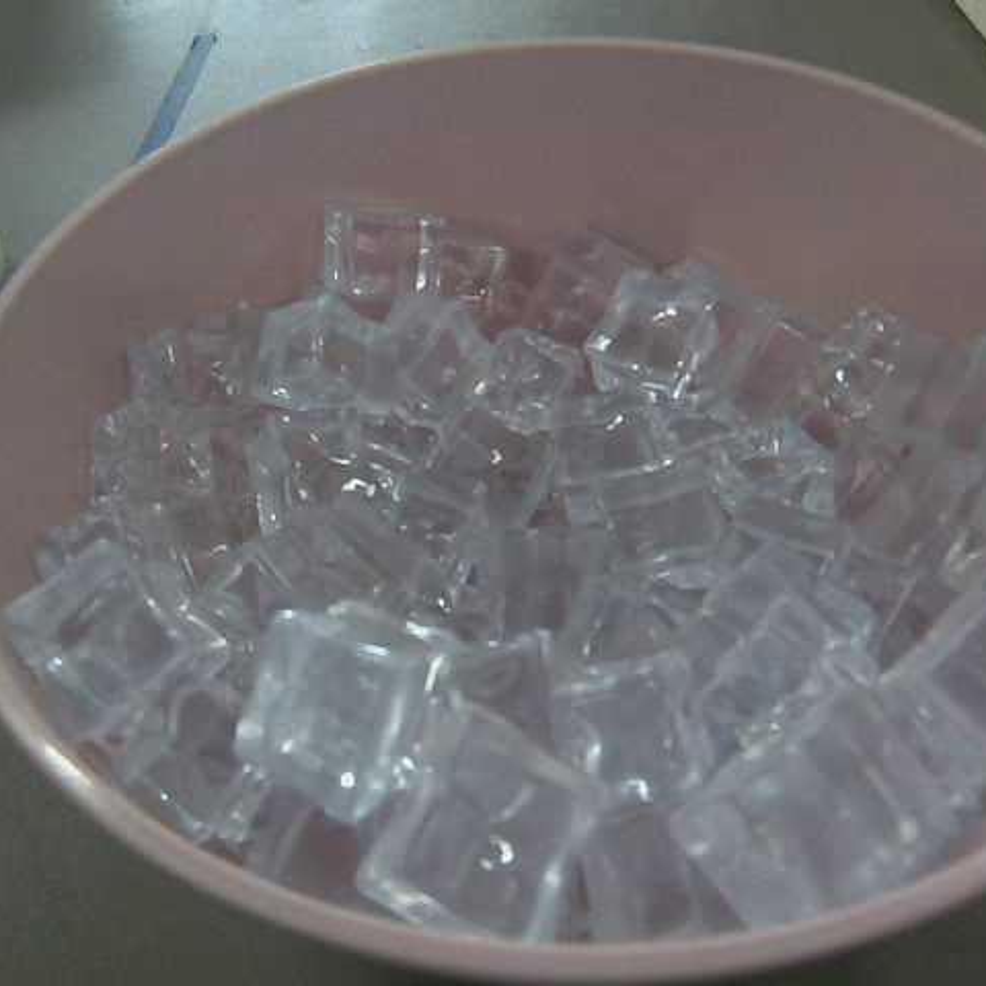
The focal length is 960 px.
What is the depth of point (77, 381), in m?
0.188
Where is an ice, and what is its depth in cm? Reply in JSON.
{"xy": [518, 837], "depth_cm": 12.1}
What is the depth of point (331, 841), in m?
0.121
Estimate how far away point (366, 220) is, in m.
0.226
